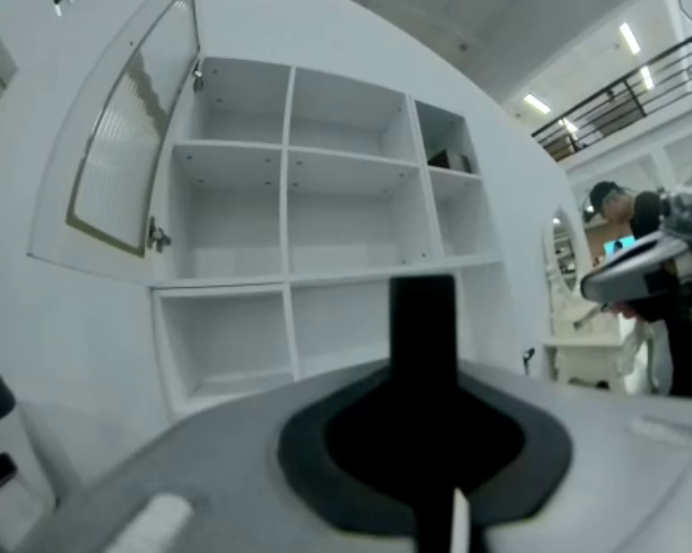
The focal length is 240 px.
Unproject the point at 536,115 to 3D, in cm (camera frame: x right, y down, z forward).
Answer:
(431.5, -373.8, 361.6)

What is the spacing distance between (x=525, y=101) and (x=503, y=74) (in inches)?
44.03

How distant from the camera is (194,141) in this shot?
49.0 cm

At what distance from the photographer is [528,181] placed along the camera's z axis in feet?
3.99

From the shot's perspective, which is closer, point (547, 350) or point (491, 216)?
point (491, 216)

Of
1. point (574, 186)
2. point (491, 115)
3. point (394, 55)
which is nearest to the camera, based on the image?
point (394, 55)

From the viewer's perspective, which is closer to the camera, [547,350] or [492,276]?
[492,276]

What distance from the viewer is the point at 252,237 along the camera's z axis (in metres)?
0.74

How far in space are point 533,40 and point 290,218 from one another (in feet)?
16.63

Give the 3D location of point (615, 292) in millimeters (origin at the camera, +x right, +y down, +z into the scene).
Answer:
(225, 24, 125)

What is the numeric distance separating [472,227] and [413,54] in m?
1.22

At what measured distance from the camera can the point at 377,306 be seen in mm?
829

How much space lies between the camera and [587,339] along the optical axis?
0.84 meters

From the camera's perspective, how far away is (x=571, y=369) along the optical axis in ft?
2.97

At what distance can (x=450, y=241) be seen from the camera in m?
0.93

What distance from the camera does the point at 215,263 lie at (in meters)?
0.70

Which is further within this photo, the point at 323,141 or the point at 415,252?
the point at 323,141

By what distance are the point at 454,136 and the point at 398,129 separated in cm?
27.2

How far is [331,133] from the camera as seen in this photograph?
841 millimetres

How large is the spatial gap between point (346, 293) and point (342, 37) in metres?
1.31

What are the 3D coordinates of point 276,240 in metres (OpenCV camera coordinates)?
(-0.220, -0.110, 0.754)

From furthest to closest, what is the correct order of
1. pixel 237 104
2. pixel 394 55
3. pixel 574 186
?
1. pixel 574 186
2. pixel 394 55
3. pixel 237 104

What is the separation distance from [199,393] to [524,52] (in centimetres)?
553.6
